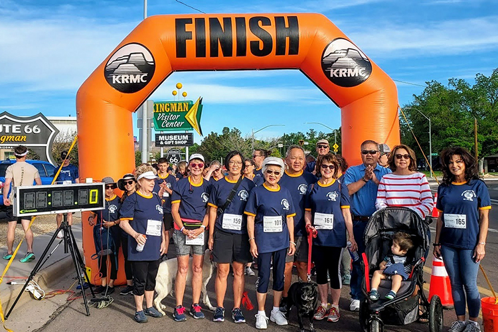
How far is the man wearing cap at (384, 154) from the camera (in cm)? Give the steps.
Opposite edges: (385, 143), (384, 167)
Real span ≈ 30.8 cm
Apparent span = √((385 − 384)² + (167 − 143)²) = 24 px
Focal length ≈ 450 px
Depth = focal length × real span / apparent span = 450 × 30.8 / 24 = 577.5 cm
